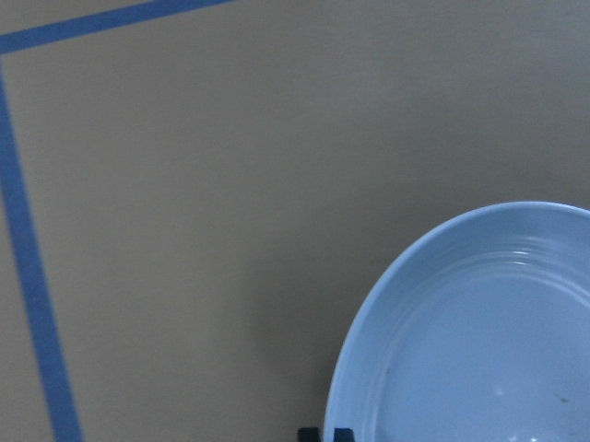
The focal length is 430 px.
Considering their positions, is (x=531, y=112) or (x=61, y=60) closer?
(x=61, y=60)

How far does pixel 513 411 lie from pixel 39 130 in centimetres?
24.1

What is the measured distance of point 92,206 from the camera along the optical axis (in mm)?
189

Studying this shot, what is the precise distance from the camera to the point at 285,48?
0.22 m

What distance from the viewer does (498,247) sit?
0.18 m

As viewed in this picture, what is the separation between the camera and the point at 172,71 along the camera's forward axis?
0.677 ft

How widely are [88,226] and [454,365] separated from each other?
0.17 meters

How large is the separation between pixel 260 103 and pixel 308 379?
0.427ft

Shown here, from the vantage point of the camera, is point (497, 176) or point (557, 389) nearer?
point (557, 389)

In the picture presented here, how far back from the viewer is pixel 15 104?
0.19m

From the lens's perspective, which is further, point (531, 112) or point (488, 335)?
point (531, 112)

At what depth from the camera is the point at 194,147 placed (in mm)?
200

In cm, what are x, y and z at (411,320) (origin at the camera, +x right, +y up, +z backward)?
(4.9, -4.2, -18.3)

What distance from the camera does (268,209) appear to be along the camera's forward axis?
19.9cm

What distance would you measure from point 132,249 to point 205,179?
0.04m

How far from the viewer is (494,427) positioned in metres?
0.18

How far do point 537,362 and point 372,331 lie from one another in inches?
2.95

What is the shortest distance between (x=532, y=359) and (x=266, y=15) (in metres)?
0.20

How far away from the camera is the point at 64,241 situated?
18.4cm

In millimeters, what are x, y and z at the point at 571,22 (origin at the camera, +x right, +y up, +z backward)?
(157, 114, -242)

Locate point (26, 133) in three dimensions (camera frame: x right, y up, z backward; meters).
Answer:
(-0.121, 0.040, -0.191)
